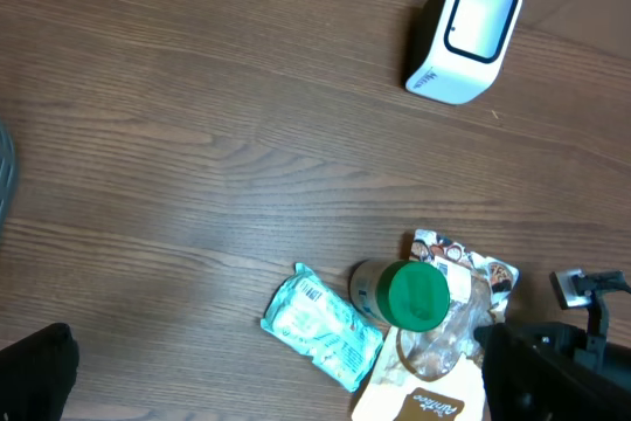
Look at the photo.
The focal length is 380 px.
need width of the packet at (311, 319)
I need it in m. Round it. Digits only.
0.07
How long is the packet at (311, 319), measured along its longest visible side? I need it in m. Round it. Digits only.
0.12
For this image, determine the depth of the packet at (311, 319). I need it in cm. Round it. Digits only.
39
